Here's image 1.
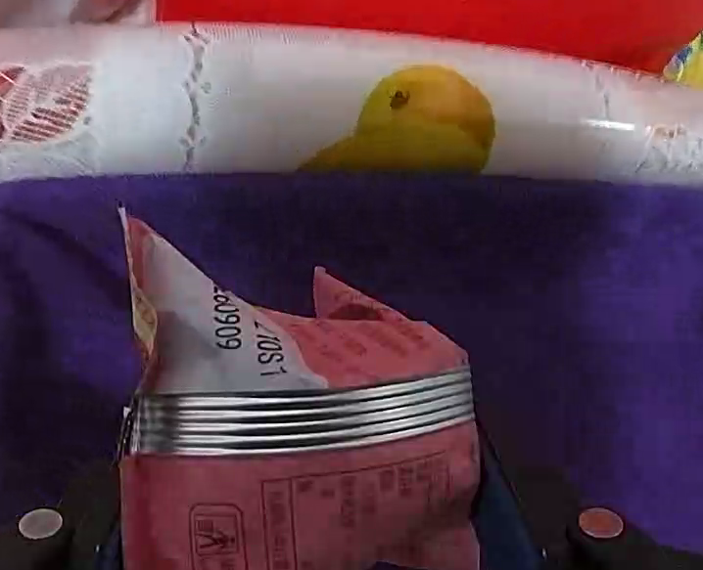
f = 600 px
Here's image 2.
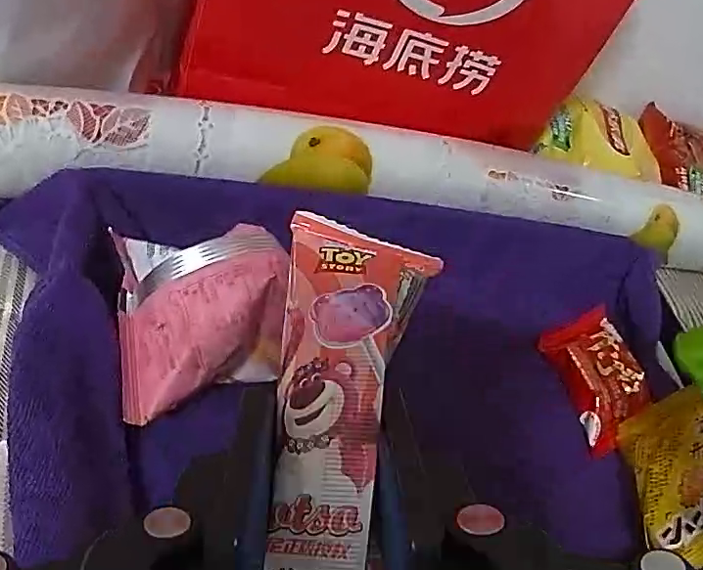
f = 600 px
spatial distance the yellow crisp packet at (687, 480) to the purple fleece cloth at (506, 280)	14.8cm
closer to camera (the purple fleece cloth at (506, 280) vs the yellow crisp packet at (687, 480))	The yellow crisp packet
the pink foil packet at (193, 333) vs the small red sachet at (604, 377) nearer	The pink foil packet
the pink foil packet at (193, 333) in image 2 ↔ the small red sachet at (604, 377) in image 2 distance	20.3cm
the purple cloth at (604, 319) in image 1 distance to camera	20.3cm
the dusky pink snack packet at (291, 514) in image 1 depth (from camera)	8.4cm
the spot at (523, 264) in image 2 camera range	32.6cm
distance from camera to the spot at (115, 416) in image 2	18.0cm
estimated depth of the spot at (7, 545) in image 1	6.7cm
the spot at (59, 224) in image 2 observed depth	21.1cm
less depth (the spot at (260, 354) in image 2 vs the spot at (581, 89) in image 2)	The spot at (260, 354) in image 2
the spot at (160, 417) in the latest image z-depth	20.5cm
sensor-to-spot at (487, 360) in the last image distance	29.1cm
